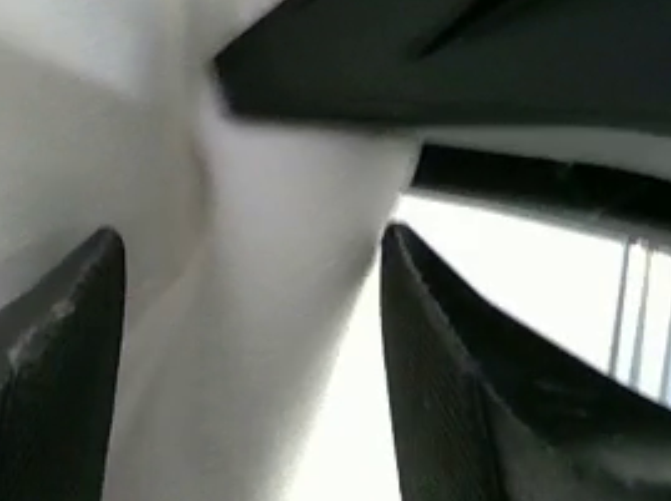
I need to know which is nearer the camera, the spot at pixel (x=28, y=387) or the spot at pixel (x=557, y=462).
=> spot at pixel (x=557, y=462)
I need to know which is nearer the camera, the spot at pixel (x=540, y=427) or the spot at pixel (x=165, y=295).
=> spot at pixel (x=540, y=427)
I need to know which is nearer the camera, the spot at pixel (x=108, y=302) or the spot at pixel (x=288, y=287).
=> spot at pixel (x=108, y=302)
Compute the norm of the vector from the spot at pixel (x=165, y=295) to the spot at pixel (x=28, y=387). Answer in metres. No need to be exact. Just the number.
=> 0.08
